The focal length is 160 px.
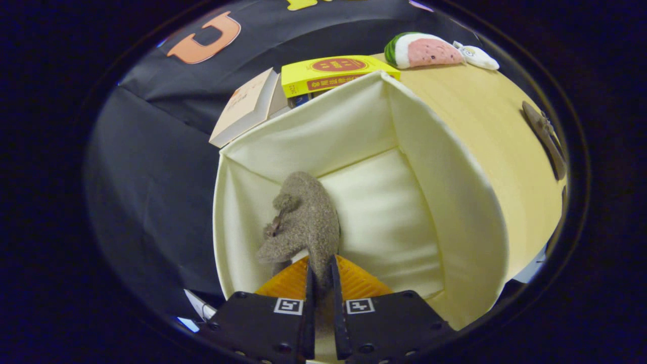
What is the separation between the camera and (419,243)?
0.502 ft

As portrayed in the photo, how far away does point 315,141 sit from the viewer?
0.16 m

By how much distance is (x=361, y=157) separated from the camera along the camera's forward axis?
0.21 metres

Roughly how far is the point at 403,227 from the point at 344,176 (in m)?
0.11

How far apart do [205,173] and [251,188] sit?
0.69 m

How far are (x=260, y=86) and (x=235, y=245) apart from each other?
0.40 m

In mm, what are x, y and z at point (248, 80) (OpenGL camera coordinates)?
(-340, 507, -487)

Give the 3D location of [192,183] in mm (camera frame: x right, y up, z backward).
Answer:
(-637, 6, -562)

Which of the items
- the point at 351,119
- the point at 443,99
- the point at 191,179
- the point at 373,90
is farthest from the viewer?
the point at 191,179

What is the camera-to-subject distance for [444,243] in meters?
0.13

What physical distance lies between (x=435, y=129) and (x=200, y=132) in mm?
939

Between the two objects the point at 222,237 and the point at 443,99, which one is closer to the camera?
the point at 222,237

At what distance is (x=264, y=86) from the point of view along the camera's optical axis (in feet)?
1.00

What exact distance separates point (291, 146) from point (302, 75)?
242mm

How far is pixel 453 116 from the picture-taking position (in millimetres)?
210

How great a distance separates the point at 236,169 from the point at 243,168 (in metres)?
0.01

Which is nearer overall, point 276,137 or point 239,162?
point 276,137

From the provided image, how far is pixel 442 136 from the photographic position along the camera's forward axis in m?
0.07

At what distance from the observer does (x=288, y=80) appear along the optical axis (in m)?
0.27

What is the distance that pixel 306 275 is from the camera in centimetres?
9.7

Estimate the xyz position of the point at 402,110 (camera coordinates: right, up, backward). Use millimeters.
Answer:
(61, 70, -112)

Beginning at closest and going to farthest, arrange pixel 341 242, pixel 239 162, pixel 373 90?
pixel 373 90, pixel 239 162, pixel 341 242

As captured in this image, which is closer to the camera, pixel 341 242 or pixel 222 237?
pixel 222 237
